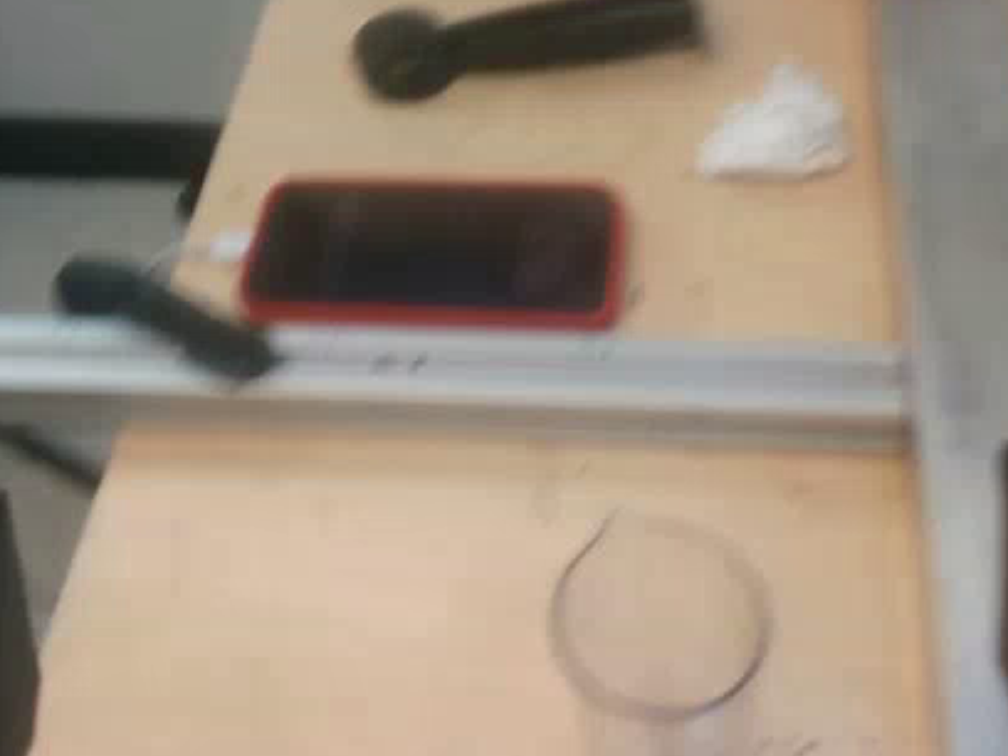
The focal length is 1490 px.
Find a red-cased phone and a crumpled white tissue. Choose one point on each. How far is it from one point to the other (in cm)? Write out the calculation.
Red-cased phone: pixel (436, 250), depth ≈ 58.9 cm
Crumpled white tissue: pixel (774, 127), depth ≈ 61.3 cm
Offset across the image ≈ 14.7 cm
Depth offset = 61.3 - 58.9 = 2.4 cm
Straight-line distance = sqrt(offset across the image^2 + depth offset^2) = sqrt(14.7^2 + 2.4^2) = 14.9 cm
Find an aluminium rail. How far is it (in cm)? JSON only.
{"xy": [399, 371], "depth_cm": 53.3}
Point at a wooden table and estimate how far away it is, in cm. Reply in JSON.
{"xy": [374, 653], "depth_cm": 48.7}
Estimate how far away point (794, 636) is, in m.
0.476
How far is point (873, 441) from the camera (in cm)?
51.1
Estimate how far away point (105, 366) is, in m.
0.544
